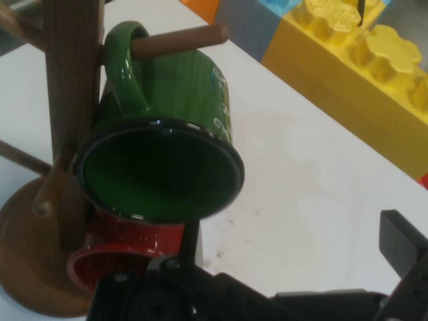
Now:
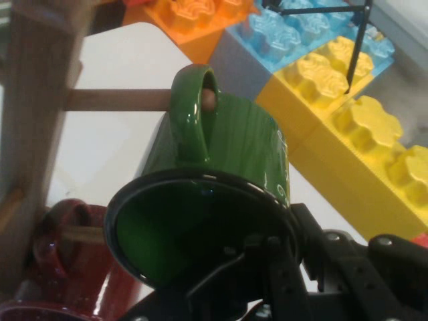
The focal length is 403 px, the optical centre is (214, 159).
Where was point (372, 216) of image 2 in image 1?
[399, 145]
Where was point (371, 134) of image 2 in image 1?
[389, 63]
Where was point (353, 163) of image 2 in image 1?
[374, 95]
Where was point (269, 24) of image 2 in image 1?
out of view
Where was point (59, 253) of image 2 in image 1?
hidden
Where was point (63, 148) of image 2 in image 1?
hidden
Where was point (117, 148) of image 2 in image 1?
hidden
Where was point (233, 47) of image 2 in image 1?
out of view
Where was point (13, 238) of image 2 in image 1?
[72, 195]
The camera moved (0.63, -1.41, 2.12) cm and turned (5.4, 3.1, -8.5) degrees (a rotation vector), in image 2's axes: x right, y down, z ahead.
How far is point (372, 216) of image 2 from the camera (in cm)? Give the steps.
Same point in image 1: (399, 145)
Lens distortion: small
With the camera's turn undone = (399, 145) rotated by (-5.4, -3.1, 8.5) degrees = (371, 208)
Disparity in y = 208 − 216 = -8 px, too small to triangulate
Depth by eye ≈ 86.6 cm
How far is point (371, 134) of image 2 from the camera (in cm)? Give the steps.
Same point in image 1: (389, 63)
Lens distortion: small
With the camera's turn undone = (389, 63) rotated by (-5.4, -3.1, 8.5) degrees = (370, 128)
Disparity in y = 128 − 134 = -6 px, too small to triangulate
Depth by eye ≈ 82.1 cm
